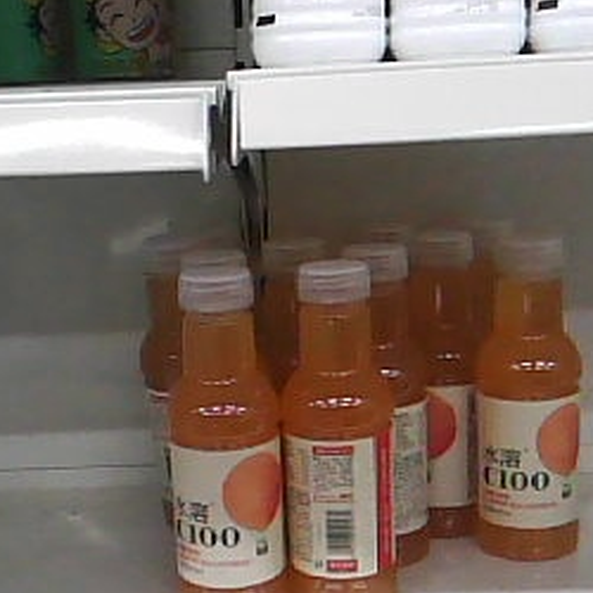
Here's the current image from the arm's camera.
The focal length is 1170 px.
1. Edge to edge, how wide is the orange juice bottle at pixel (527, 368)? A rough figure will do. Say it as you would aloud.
Fifty-eight millimetres.
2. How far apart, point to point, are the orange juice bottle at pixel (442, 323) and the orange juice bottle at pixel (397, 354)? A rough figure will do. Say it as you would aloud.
Sixty-nine millimetres.
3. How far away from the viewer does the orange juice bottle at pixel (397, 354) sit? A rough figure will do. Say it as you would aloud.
Six hundred eighty-nine millimetres.
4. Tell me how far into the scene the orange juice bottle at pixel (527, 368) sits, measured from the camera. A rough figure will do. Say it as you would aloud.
Six hundred ninety-two millimetres.
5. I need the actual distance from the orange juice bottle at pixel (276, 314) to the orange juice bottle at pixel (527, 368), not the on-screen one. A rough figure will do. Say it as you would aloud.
One hundred fifty-two millimetres.
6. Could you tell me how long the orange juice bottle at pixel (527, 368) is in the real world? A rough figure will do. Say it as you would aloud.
One hundred ninety-four millimetres.
